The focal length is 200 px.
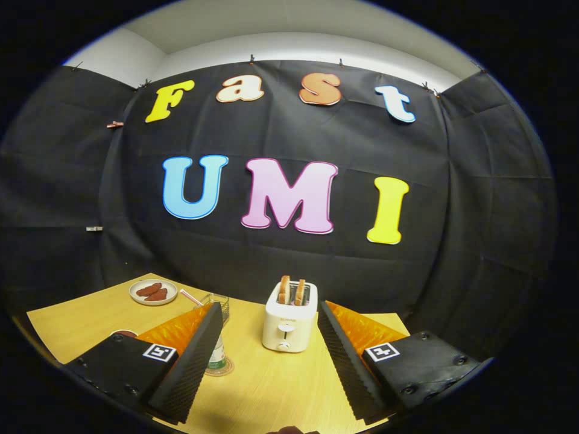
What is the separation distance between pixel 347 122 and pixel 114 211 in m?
1.259

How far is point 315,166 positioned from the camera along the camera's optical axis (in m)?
0.705

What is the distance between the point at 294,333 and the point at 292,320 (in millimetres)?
43

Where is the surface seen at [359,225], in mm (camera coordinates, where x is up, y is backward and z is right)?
(-35, -701, 259)

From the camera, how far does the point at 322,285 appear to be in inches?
27.78

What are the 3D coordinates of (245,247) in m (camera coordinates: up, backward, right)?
(-0.131, -0.718, -0.165)

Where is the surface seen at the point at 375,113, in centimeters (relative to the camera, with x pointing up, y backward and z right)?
(53.1, -70.2, 39.2)

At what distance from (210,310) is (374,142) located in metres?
0.833

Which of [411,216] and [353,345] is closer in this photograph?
[353,345]

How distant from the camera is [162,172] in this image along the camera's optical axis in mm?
741

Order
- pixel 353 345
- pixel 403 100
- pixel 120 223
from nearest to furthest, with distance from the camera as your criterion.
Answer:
pixel 353 345, pixel 403 100, pixel 120 223

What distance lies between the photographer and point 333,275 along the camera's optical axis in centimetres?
70.3

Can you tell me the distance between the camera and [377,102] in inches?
27.59

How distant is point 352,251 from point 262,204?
1.276 feet

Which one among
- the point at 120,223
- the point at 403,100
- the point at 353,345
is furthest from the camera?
the point at 120,223

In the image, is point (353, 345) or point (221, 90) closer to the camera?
point (353, 345)

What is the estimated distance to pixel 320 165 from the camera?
2.313ft

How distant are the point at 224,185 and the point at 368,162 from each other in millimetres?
569

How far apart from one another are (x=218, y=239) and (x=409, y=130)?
1.000 m

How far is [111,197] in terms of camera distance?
2.477 ft

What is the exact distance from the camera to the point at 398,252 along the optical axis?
69.5cm

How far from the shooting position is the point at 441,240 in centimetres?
68.7

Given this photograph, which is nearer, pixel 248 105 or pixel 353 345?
pixel 353 345
